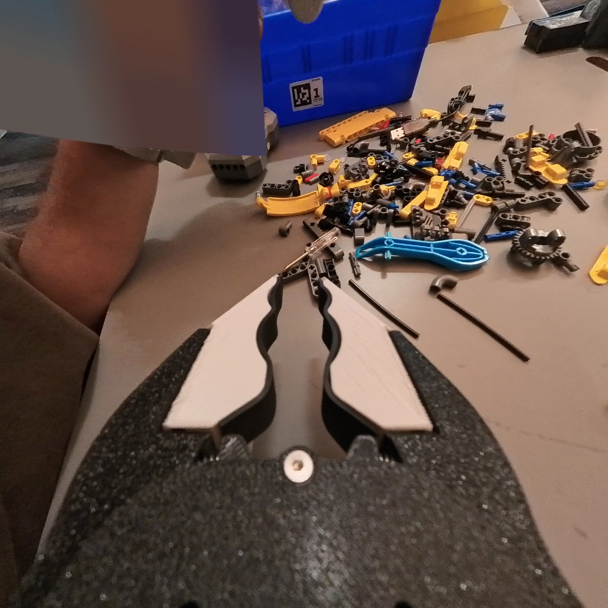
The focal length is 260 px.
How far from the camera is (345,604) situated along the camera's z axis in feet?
0.120

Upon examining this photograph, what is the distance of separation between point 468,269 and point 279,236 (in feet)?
0.526

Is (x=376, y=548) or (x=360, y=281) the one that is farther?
(x=360, y=281)

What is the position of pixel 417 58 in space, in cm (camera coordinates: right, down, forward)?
(13.1, -28.3, 29.5)

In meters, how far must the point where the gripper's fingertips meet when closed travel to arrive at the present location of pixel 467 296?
0.125

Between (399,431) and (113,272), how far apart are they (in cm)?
26.0

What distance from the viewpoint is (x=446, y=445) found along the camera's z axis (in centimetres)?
6.0

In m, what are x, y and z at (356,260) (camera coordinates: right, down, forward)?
(0.043, -0.036, 0.210)

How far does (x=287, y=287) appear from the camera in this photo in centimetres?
21.1

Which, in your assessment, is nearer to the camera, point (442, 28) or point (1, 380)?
point (1, 380)

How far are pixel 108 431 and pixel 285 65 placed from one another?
1.211 ft

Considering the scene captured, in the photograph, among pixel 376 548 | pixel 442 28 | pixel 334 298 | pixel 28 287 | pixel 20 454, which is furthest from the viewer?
pixel 442 28

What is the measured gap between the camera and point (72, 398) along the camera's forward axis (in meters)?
0.178

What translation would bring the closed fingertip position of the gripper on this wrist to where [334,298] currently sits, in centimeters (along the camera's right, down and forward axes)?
(1.3, 1.2, -3.9)

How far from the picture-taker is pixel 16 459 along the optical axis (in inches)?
5.65

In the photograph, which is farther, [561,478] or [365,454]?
[561,478]

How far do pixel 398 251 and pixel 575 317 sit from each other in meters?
0.121

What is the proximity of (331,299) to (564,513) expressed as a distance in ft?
0.504

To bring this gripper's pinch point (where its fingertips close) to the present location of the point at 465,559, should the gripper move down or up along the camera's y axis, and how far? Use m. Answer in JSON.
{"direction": "down", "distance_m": 0.055}

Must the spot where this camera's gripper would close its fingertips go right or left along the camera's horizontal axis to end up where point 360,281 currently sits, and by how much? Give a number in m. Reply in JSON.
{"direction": "right", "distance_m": 0.045}

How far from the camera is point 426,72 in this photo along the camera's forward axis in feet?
1.202

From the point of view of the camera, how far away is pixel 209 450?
6.1 cm

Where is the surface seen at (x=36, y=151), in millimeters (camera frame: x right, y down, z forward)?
(-2163, -1229, 2060)

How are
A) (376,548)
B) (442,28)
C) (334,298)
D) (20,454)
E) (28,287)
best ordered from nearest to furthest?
1. (376,548)
2. (334,298)
3. (20,454)
4. (28,287)
5. (442,28)

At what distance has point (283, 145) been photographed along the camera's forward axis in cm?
31.8

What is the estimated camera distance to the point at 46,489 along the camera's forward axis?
0.153m

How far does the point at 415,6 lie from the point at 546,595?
0.411 m
